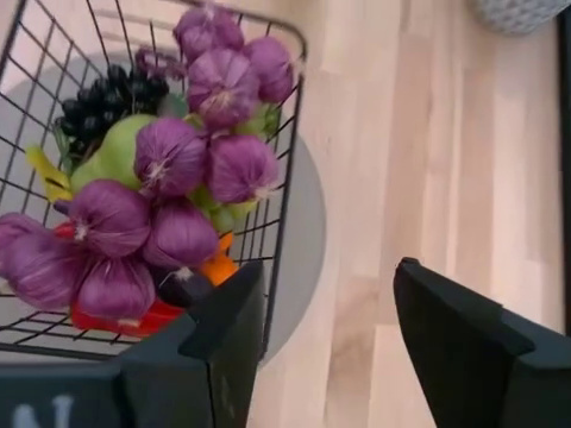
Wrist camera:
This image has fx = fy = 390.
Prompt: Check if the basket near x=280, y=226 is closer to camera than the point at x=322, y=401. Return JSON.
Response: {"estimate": true}

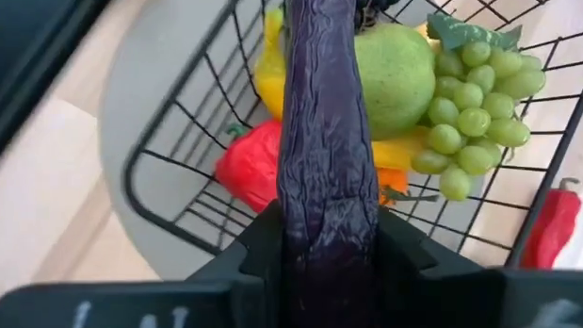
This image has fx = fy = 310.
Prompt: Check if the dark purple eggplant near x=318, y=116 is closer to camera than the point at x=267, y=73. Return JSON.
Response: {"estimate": true}

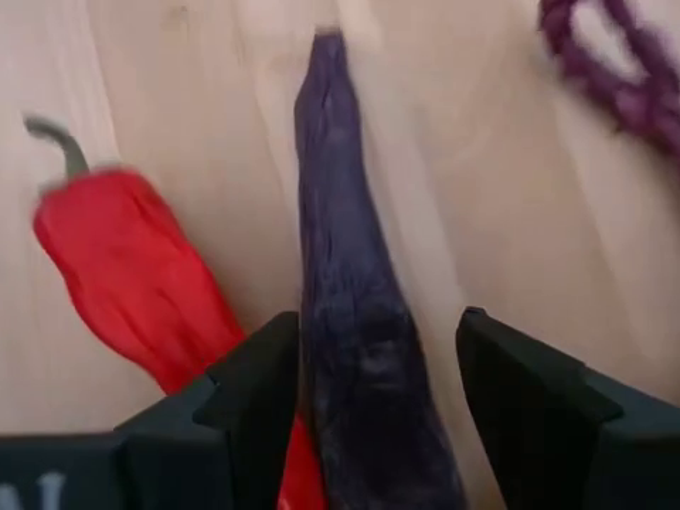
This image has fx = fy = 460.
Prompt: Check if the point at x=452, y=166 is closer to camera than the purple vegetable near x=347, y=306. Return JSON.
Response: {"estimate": false}

